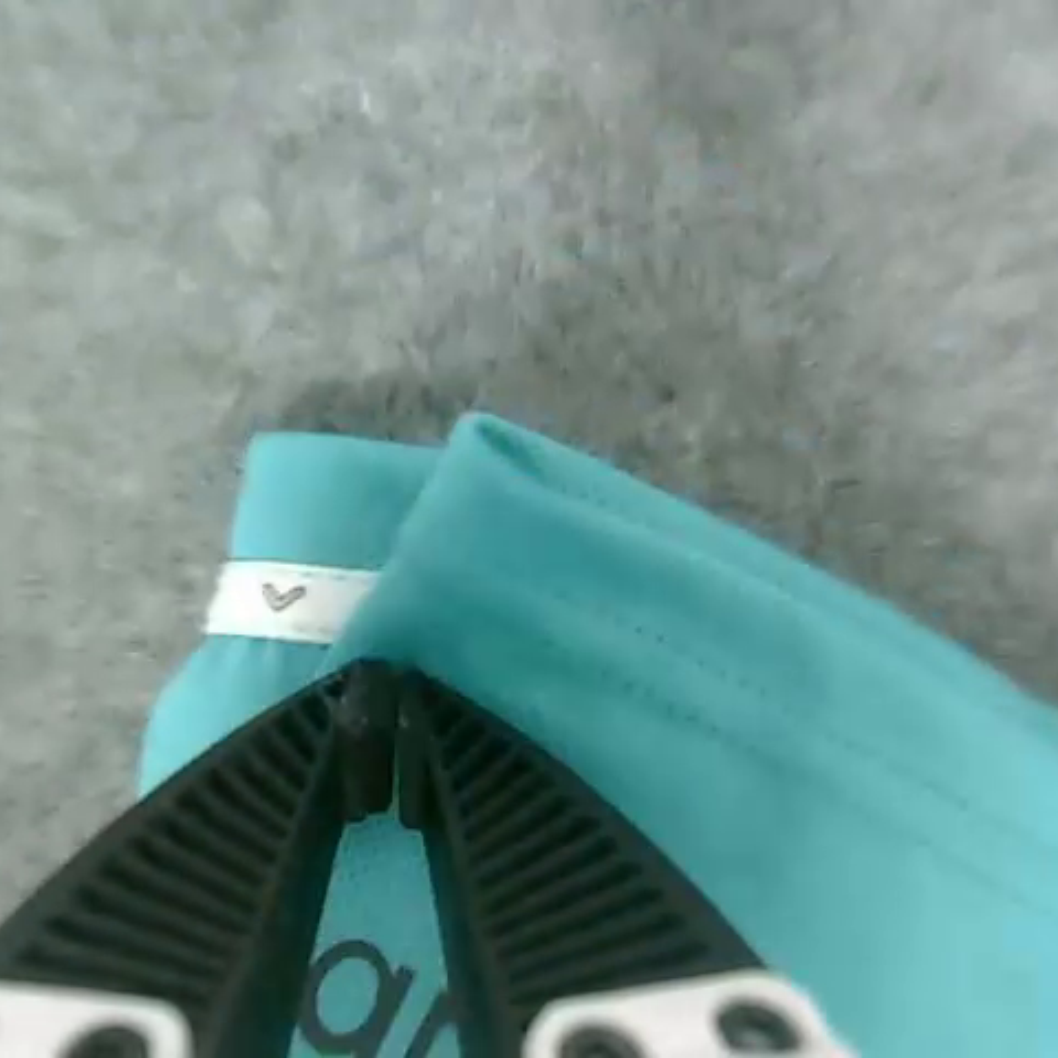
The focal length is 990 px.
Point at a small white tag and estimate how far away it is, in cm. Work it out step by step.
Location: (265, 600)
Endpoints: (287, 640), (294, 566)
Span in the image = √((294 − 287)² + (640 − 566)²) = 74 px
True span ≈ 1.0 cm
Distance from the camera = focal length × true span ÷ span in the image = 990 × 1.0 ÷ 74 = 13.4 cm
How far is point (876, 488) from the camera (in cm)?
16.4
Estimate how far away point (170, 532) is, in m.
0.15
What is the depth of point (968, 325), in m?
0.17
